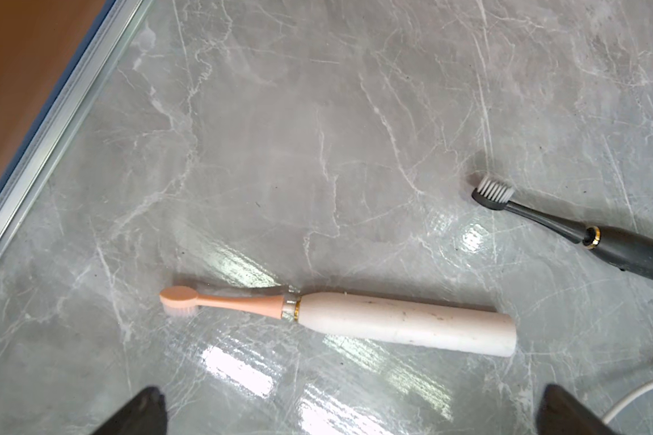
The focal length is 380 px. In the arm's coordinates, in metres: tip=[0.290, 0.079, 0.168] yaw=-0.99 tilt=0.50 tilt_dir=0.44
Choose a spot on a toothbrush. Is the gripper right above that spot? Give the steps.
Toothbrush: at (625, 249)
Where the gripper would land: (338, 279)
Offset right in the picture ≈ 0.181 m
Offset up in the picture ≈ 0.019 m
Picture right, in the arm's axes = (cos(yaw), sin(yaw)) = (cos(-0.99), sin(-0.99)) = (0.549, -0.836)
Picture up, in the arm's axes = (-sin(yaw), cos(yaw)) = (0.836, 0.549)
Move = offset right · picture right + offset up · picture up = 0.181 · (0.549, -0.836) + 0.019 · (0.836, 0.549) = (0.115, -0.141) m
Target = tip + move = (0.290, 0.079) + (0.115, -0.141) = (0.405, -0.062) m
Distance to move = √(0.115² + (-0.141)²) = 0.182 m
Lined up (within 0.02 m)? 0.182 ≥ 0.02, so no
